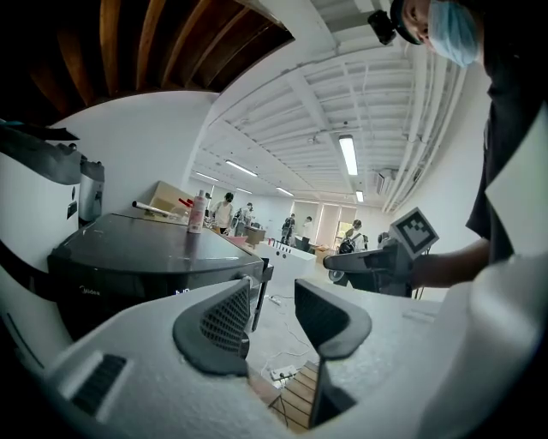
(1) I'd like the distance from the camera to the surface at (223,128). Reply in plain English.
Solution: The depth is 7.0 ft.
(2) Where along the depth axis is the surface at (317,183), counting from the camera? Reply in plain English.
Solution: 15.0 ft from the camera.
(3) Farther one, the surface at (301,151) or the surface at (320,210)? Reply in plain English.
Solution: The farther one is the surface at (320,210).
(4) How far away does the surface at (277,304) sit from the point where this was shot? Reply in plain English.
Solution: 6.0 ft or so.
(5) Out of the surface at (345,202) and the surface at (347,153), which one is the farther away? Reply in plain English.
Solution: Farther: the surface at (345,202)
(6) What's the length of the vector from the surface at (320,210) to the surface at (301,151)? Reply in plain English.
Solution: Roughly 8.2 ft in a straight line.
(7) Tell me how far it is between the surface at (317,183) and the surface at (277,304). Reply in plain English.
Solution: 13.4 ft or so.
